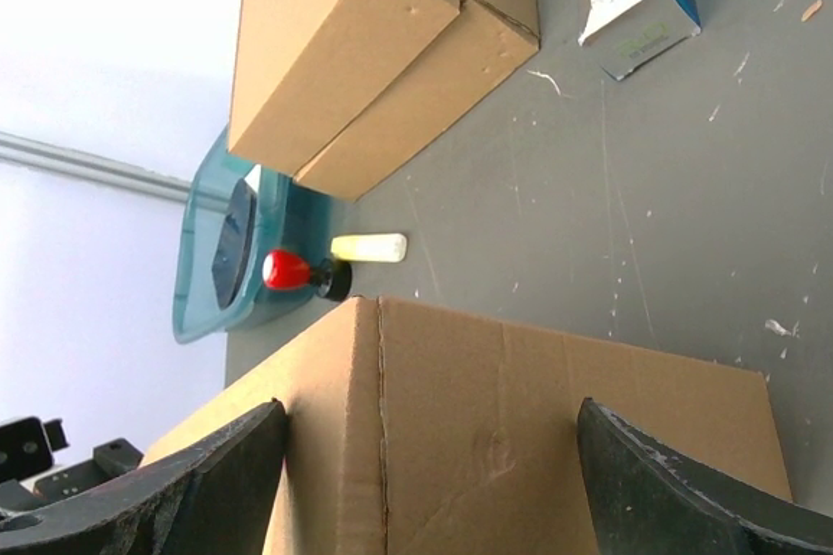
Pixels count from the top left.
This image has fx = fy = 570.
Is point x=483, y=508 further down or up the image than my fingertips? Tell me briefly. In the image, point x=483, y=508 appears further down.
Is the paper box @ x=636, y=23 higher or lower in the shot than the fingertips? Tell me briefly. The paper box @ x=636, y=23 is higher in the shot.
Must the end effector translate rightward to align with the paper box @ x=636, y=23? yes
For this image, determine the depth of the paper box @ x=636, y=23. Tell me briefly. It's 26.8 centimeters away.
